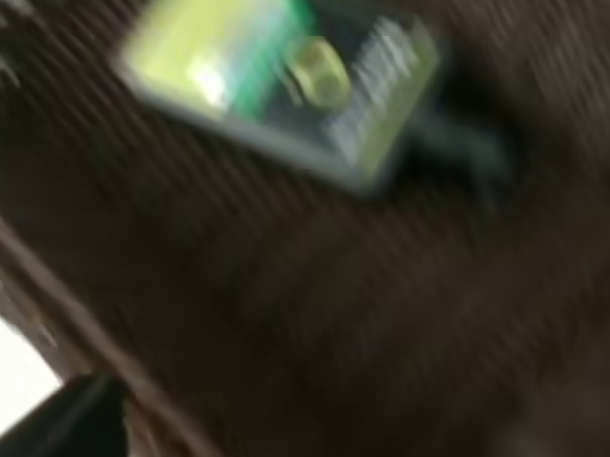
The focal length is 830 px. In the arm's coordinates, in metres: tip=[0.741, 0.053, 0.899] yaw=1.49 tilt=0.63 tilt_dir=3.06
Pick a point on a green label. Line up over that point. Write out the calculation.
Green label: at (282, 67)
Going straight down, the gripper lands at: (368, 405)
Offset right in the image ≈ -0.031 m
Offset up in the image ≈ 0.118 m
Image right, in the arm's axes = (cos(yaw), sin(yaw)) = (cos(1.49), sin(1.49)) = (0.081, 0.997)
Image up, in the arm's axes = (-sin(yaw), cos(yaw)) = (-0.997, 0.081)
Move = offset right * image right + offset up * image up = -0.031 * (0.081, 0.997) + 0.118 * (-0.997, 0.081) = (-0.120, -0.021) m
New position = tip + move = (0.741, 0.053) + (-0.120, -0.021) = (0.621, 0.032) m
Distance to move = sqrt((-0.120)^2 + (-0.021)^2) = 0.122 m
Lined up before the move (within 0.02 m)? 0.122 >= 0.02, so no
